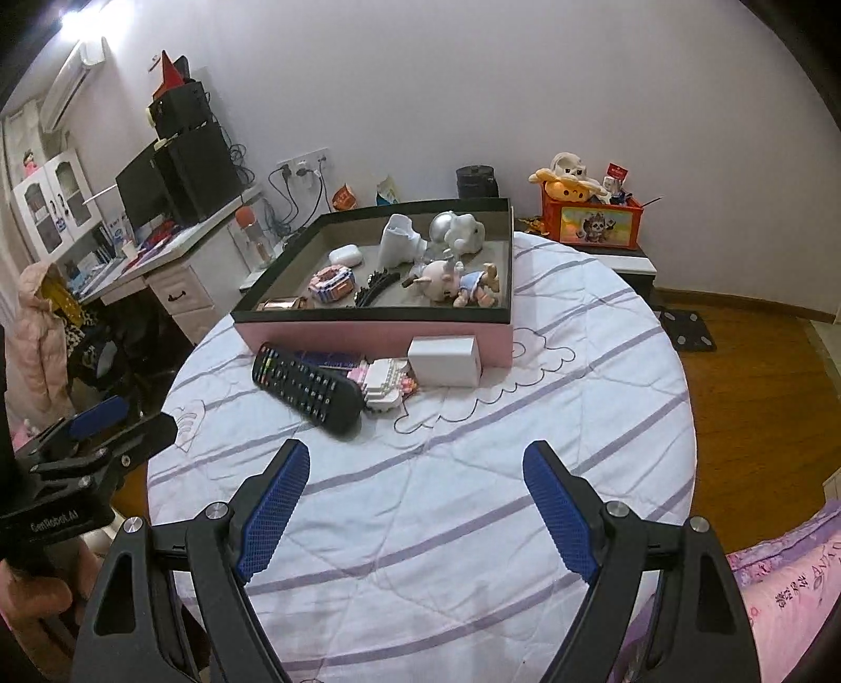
- What gripper opening do I need for the white box near (442, 361)?
- around 2.0 inches
- Let me know the depth of the cloth near (416, 563).
- around 6.5 inches
